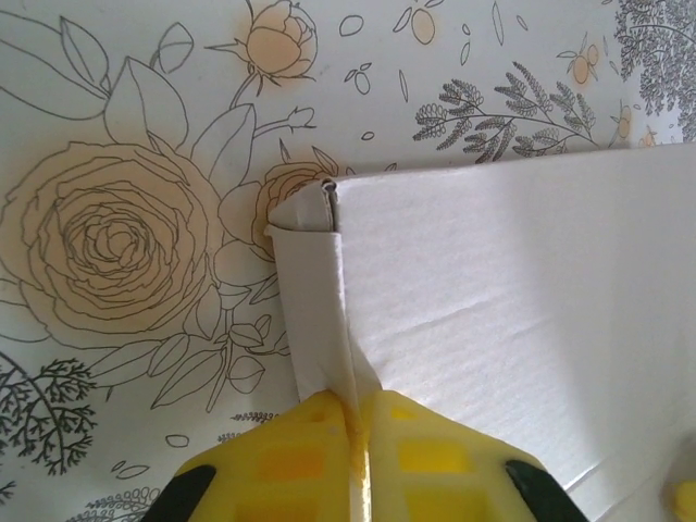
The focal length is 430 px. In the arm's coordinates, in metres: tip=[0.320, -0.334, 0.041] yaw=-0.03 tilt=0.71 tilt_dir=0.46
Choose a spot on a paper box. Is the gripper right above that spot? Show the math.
Paper box: at (516, 294)
Going straight down, the gripper lands at: (312, 386)
Gap right in the picture ~ 0.053 m
Gap up in the picture ~ 0.021 m
Picture right, in the arm's axes = (cos(yaw), sin(yaw)) = (cos(-0.03), sin(-0.03)) = (1.000, -0.030)
Picture up, in the arm's axes = (-sin(yaw), cos(yaw)) = (0.030, 1.000)
Move = gap right * picture right + gap up * picture up = 0.053 * (1.000, -0.030) + 0.021 * (0.030, 1.000) = (0.054, 0.019) m
New position = tip + move = (0.320, -0.334) + (0.054, 0.019) = (0.374, -0.315) m
Distance to move = sqrt(0.054**2 + 0.019**2) = 0.057 m
Lined up (within 0.02 m)? 0.057 >= 0.02, so no
